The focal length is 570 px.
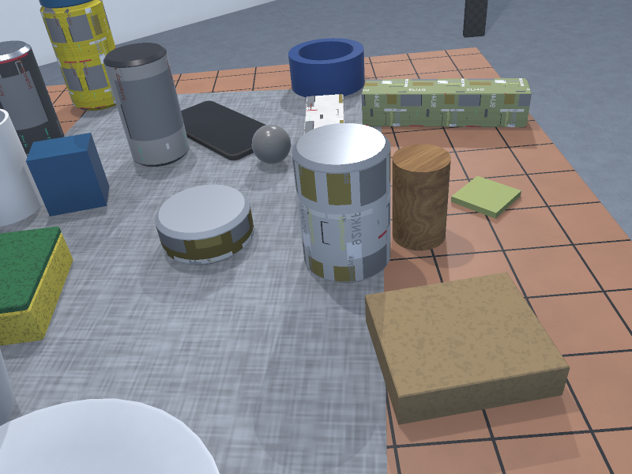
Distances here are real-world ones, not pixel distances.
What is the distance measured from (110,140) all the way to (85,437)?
17.90 inches

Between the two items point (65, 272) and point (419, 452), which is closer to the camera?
point (419, 452)

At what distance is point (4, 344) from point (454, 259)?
362mm

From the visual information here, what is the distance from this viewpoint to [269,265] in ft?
1.609

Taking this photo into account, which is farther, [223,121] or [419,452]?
[223,121]

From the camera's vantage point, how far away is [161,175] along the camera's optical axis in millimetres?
632

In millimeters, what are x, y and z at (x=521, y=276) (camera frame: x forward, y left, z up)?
(455, -164, -31)

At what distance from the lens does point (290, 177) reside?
0.607m

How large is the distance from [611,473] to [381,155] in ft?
0.793

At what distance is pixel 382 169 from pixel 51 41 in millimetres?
558

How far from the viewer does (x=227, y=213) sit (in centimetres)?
49.6

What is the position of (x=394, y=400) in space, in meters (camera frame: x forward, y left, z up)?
(0.352, -0.049, -0.101)

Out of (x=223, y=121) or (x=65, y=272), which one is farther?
(x=223, y=121)

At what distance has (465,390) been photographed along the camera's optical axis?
34.3 centimetres

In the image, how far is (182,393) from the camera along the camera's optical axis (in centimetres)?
38.7

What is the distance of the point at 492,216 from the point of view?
1.706ft

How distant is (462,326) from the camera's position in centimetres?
37.7

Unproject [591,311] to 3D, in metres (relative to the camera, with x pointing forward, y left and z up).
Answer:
(0.418, -0.202, -0.055)

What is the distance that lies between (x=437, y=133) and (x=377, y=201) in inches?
10.75

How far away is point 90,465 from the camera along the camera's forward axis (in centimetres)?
34.1

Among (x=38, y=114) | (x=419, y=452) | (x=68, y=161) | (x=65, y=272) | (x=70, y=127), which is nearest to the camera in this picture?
(x=419, y=452)

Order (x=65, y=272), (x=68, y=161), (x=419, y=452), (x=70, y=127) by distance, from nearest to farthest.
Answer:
(x=419, y=452) < (x=65, y=272) < (x=68, y=161) < (x=70, y=127)

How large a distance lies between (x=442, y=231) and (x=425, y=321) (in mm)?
126
